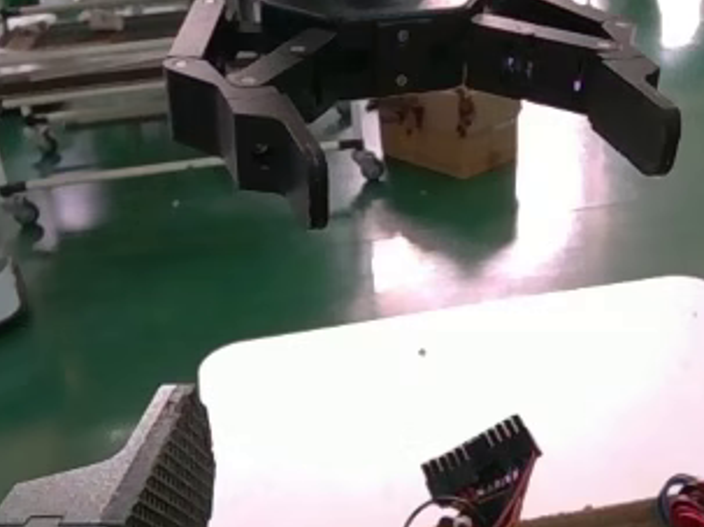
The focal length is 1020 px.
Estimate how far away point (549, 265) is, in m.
2.671
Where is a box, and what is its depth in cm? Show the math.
Pixel: (444, 128)
Endpoints: (379, 133), (514, 133)
Apparent size = 514 − 379 = 135 px
Physical size ≈ 42.1 cm
Distance = focal length × physical size ÷ apparent size = 1020 × 42.1 ÷ 135 = 318.1 cm
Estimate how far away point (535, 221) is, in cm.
290.0
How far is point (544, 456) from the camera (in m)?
0.909
